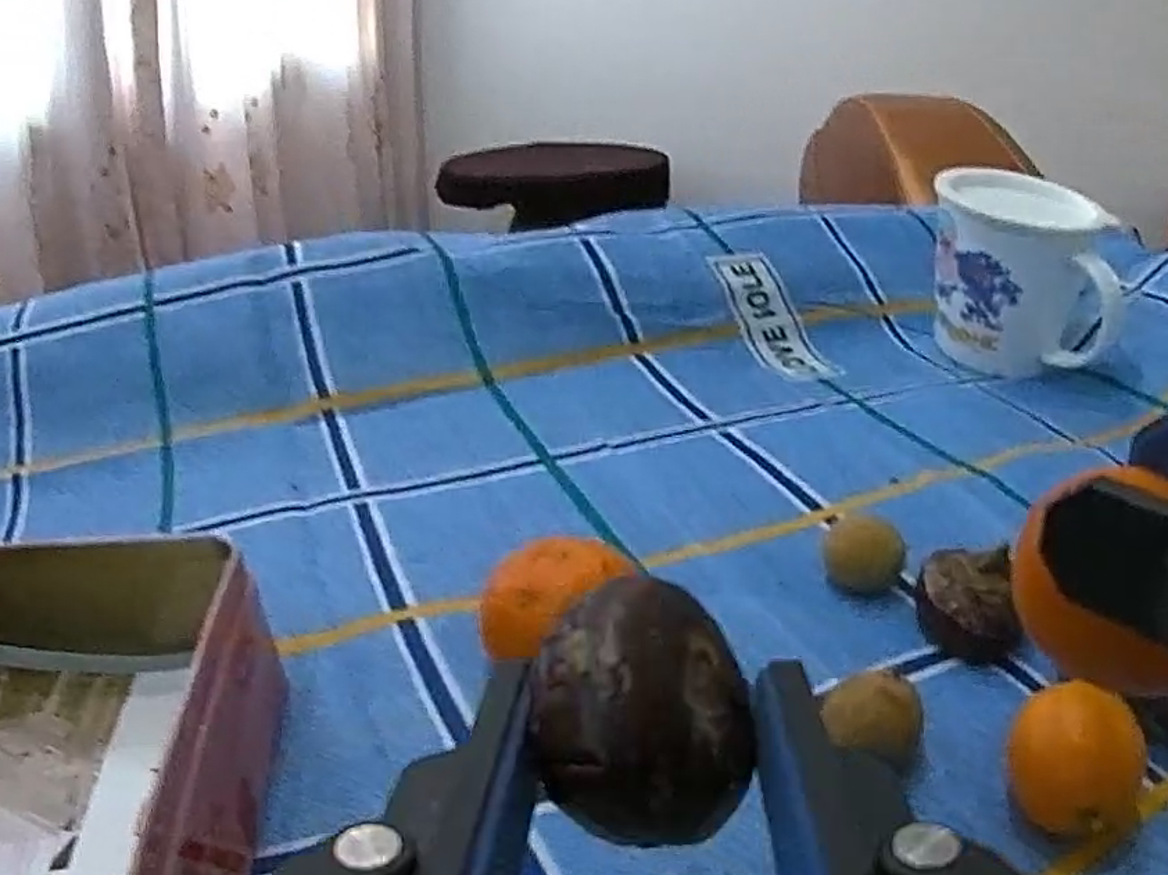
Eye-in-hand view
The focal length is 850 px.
the dark purple passion fruit at (641, 728) to the open tin box at (215, 691) dist:
119 mm
the halved passion fruit at (967, 603) to the stool at (555, 178) dist:
1897 mm
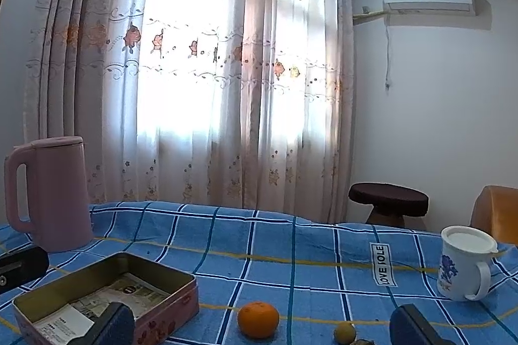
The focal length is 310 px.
the tangerine at (258, 319) to the blue checked tablecloth at (207, 253) dist:
239 mm
